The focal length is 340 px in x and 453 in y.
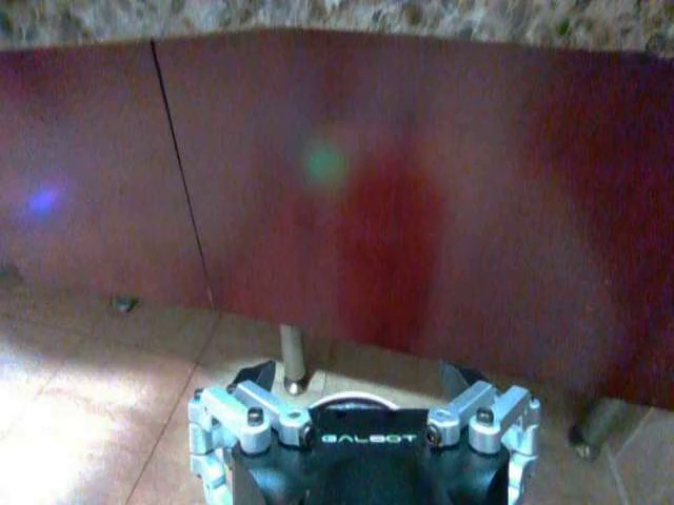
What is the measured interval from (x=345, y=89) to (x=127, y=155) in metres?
0.348

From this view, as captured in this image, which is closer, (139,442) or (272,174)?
(272,174)

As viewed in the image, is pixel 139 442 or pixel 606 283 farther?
pixel 139 442

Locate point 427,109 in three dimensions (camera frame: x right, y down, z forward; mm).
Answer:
(104, -132, 396)

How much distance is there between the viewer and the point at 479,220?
445 mm

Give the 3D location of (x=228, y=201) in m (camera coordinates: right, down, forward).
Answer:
(-0.166, -0.068, 0.518)

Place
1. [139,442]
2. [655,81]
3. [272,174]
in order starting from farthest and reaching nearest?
[139,442]
[272,174]
[655,81]

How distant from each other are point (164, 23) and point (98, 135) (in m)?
0.284

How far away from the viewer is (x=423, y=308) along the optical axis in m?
0.532

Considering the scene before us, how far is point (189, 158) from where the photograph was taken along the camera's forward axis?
0.497 m

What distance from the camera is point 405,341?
1.877 feet

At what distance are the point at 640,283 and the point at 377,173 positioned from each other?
0.356 meters

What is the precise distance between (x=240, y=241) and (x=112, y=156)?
0.216 meters

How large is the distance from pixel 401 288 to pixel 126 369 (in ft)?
2.204

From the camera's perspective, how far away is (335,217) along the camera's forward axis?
0.491 m

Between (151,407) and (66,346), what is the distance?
0.964 feet

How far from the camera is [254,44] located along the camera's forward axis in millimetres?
402

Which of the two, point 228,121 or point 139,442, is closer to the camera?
point 228,121

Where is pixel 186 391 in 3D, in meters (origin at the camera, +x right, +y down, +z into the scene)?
(-0.338, 0.220, 0.765)

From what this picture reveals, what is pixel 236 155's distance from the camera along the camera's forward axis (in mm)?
478

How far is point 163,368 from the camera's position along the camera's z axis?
80.0cm

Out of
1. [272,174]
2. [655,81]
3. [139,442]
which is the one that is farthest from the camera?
[139,442]

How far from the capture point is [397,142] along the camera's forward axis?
0.421 meters
